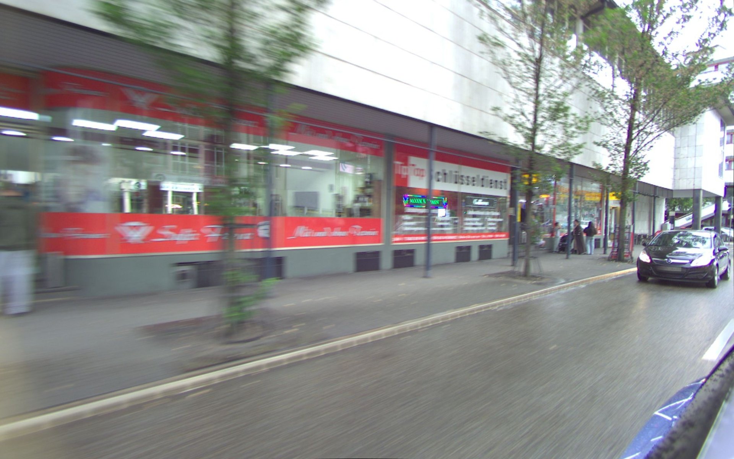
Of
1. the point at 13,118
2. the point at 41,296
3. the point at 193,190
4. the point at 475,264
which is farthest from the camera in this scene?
the point at 193,190

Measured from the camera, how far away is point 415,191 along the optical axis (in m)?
12.8

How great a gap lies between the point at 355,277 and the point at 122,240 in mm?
4797

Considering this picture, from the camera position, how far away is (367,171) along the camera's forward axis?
36.3 feet

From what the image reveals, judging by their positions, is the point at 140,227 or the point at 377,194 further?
the point at 377,194

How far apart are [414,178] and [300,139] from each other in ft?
13.1

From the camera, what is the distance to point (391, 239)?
10824 mm

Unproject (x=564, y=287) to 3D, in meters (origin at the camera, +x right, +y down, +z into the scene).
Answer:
(4.82, 1.43, 9.03)

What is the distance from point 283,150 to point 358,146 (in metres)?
2.16

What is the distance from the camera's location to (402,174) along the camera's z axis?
11.0 metres

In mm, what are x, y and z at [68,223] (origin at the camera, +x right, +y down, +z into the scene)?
(-4862, -16, 6279)

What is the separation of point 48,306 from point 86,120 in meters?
3.69

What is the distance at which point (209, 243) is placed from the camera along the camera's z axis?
297 inches

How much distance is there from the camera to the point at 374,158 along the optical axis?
10880mm

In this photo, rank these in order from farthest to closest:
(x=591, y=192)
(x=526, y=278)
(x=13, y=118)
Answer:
(x=591, y=192), (x=526, y=278), (x=13, y=118)

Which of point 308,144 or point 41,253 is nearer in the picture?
point 41,253

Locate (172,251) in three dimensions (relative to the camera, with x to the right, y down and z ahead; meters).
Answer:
(-3.55, 0.48, 7.11)

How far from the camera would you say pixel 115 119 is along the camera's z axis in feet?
23.9

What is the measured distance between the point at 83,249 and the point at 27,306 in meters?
1.13

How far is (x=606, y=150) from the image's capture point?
17.0m

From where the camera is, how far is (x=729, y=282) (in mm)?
10326

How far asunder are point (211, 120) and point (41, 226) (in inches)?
174
